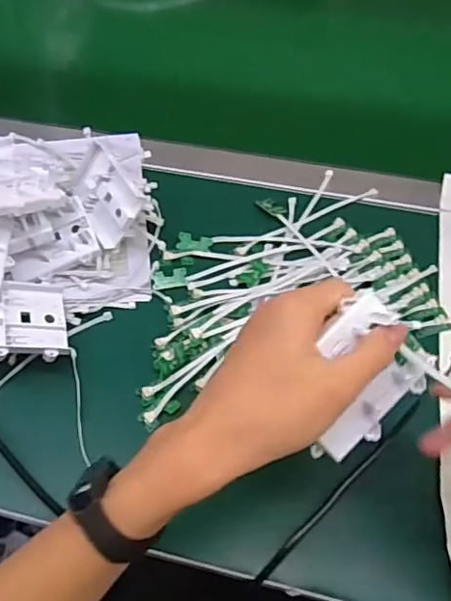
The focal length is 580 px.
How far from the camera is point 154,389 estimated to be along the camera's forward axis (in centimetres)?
45.2

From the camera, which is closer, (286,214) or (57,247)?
(57,247)

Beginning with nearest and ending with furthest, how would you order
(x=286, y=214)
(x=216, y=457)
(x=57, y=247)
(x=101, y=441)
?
(x=216, y=457) → (x=101, y=441) → (x=57, y=247) → (x=286, y=214)

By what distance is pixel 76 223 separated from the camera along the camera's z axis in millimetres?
504

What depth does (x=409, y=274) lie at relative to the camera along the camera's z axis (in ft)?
1.702

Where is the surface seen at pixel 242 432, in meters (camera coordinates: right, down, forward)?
(0.008, 0.065, 0.295)

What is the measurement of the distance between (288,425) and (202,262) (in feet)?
0.821

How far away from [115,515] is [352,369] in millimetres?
141

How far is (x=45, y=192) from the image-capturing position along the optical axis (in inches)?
18.15

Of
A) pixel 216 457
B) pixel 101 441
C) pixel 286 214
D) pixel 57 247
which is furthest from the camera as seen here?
pixel 286 214

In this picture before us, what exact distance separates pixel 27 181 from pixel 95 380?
171 millimetres

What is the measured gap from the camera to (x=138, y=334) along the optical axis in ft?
1.570

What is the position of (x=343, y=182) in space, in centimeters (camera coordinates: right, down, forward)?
(11.5, -11.7, 58.0)

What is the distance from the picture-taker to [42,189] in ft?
1.514

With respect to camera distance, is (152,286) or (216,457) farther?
(152,286)

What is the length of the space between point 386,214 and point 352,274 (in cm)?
8.6

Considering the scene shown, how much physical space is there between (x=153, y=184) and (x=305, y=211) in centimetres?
15.0

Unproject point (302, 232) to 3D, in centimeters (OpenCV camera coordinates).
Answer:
(7.0, -6.3, 54.1)

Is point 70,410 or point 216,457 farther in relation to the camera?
point 70,410

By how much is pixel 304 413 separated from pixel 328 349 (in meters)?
0.054

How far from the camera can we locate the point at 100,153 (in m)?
0.498

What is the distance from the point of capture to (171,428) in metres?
0.316

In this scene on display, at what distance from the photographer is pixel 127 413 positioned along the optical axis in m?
0.444
